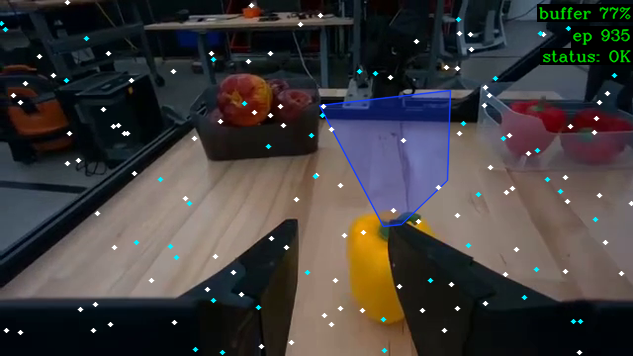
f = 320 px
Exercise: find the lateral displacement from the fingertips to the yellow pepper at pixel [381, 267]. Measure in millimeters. Right 32 mm
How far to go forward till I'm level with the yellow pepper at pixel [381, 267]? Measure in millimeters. About 86 mm
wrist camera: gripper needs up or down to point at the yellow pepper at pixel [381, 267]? Down
